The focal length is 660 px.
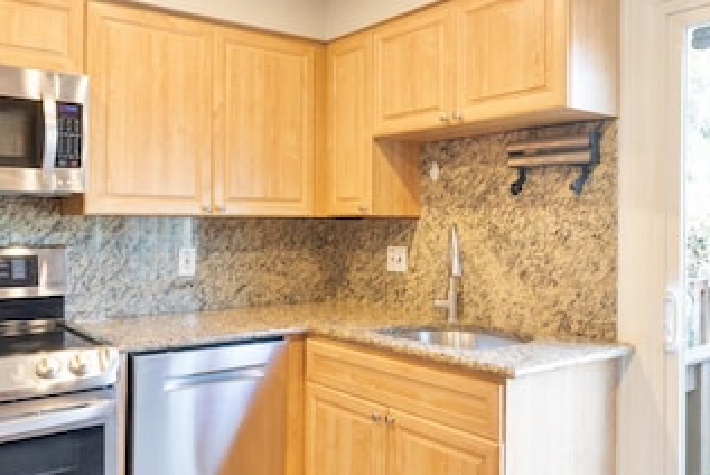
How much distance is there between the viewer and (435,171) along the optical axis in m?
2.97

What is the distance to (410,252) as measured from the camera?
10.1ft

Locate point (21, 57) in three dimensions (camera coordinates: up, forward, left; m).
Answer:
(0.63, 2.25, 1.16)

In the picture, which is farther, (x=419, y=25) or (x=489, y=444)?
(x=419, y=25)

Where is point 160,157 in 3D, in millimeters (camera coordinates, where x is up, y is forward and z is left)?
(314, 2566, 768)

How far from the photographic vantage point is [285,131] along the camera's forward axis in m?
2.95

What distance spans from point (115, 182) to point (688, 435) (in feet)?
7.23

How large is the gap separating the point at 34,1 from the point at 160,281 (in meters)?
1.22

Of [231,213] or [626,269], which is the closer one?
[626,269]

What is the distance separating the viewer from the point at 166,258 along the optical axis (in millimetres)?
2897

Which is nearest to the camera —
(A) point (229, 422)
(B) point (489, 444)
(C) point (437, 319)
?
(B) point (489, 444)

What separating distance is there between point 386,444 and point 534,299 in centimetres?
79

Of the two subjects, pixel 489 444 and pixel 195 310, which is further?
pixel 195 310

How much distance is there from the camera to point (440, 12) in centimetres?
250

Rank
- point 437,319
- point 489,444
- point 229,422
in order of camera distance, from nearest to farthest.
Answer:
point 489,444
point 229,422
point 437,319

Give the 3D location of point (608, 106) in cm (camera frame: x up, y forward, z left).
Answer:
(44, 222, -84)

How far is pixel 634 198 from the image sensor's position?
2234 millimetres

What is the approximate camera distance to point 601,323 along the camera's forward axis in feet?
7.60

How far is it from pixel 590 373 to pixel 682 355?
29 centimetres

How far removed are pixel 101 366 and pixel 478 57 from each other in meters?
1.64

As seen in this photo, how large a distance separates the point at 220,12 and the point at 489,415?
1.88 meters

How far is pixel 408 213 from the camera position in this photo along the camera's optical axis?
301cm

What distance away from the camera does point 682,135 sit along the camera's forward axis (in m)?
2.16
